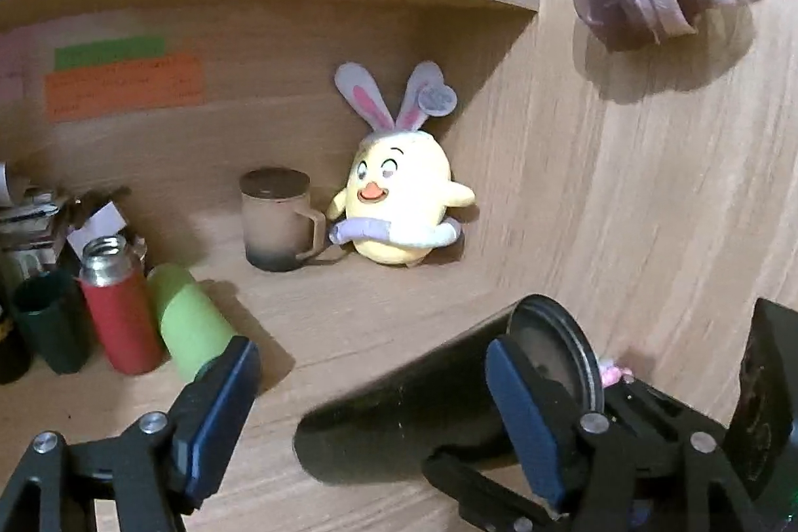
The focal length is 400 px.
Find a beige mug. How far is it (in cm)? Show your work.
Location: (285, 231)
Opposite edges: (279, 167), (287, 271)
Size in pixels = sqrt((287 - 279)^2 + (271 - 167)^2) = 104 px
True size ≈ 13.5 cm
Distance from the camera = focal length * true size / size in pixels = 400 * 13.5 / 104 = 51.9 cm
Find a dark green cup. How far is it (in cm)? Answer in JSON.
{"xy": [59, 346], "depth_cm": 28.4}
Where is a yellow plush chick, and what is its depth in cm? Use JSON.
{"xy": [398, 192], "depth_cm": 49.0}
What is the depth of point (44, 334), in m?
0.266
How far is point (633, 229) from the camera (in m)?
0.333
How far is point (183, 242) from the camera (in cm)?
51.3
